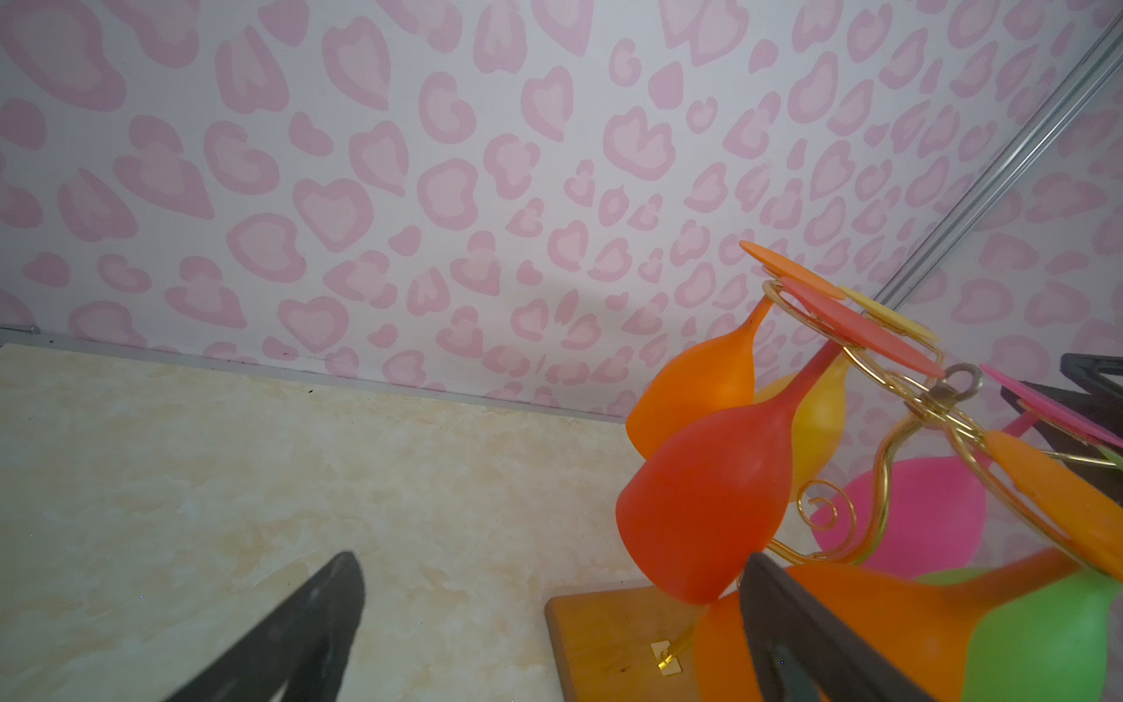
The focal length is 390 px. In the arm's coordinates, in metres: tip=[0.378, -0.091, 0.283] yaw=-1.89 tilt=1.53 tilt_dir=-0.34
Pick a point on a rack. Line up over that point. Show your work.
Rack: at (882, 496)
Where the gripper would land: below the picture
Gap right in the picture ≈ 0.234 m
Gap up in the picture ≈ 0.111 m
Picture right, in the arm's axes = (cos(yaw), sin(yaw)) = (cos(-1.89), sin(-1.89)) = (-0.314, -0.949)
Picture up, in the arm's axes = (-sin(yaw), cos(yaw)) = (0.949, -0.314)
Move = gap right × picture right + gap up × picture up = 0.234 × (-0.314, -0.949) + 0.111 × (0.949, -0.314) = (0.032, -0.257) m
New position = tip + move = (0.378, -0.091) + (0.032, -0.257) = (0.410, -0.348) m
Length of the move = √(0.032² + (-0.257)²) = 0.259 m
Lined up to begin with (within 0.02 m)? 0.259 ≥ 0.02, so no
